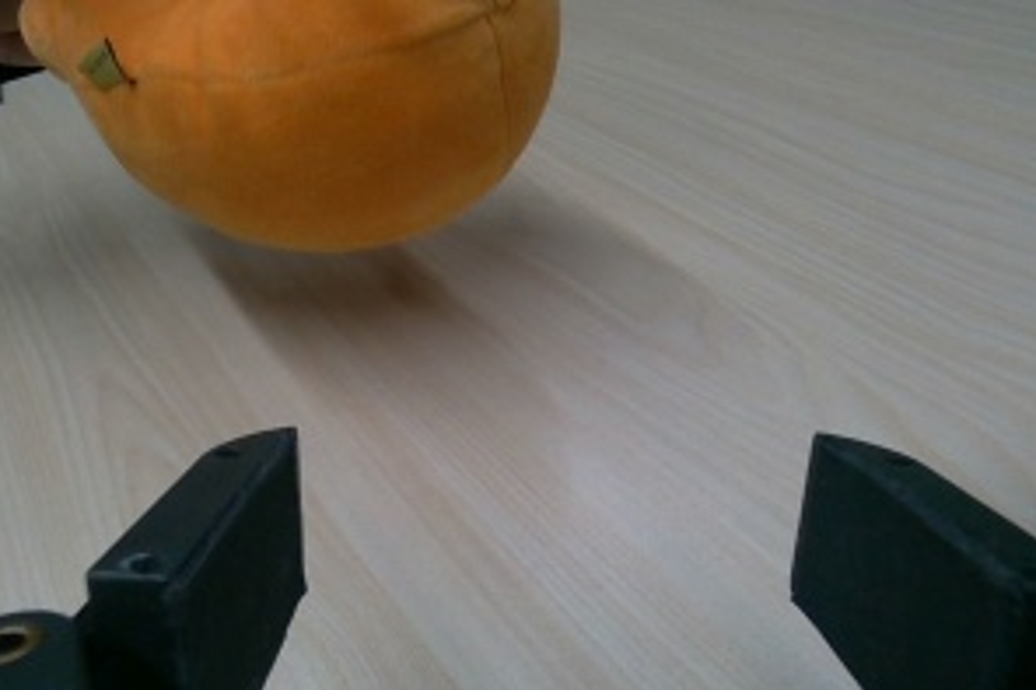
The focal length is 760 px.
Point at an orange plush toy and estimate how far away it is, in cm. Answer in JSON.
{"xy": [323, 120], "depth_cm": 18.9}
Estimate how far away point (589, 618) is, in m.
0.185
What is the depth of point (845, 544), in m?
0.092
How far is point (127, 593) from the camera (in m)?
0.067
